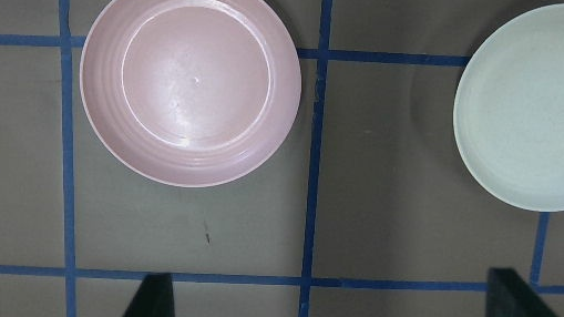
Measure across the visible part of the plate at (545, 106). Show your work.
Physical size ~ 19.9 cm
Opposite edges: (545, 7), (545, 211)
Size in pixels = 211 - 7 = 204 px
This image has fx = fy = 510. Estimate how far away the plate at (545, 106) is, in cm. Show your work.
Depth = focal length * physical size / size in pixels = 510 * 19.9 / 204 = 49.8 cm
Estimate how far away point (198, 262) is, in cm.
53.3
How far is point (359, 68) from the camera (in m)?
0.50
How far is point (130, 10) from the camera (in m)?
0.47
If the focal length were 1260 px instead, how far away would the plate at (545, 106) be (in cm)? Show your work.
Depth = focal length * physical size / size in pixels = 1260 * 19.9 / 204 = 122.9 cm
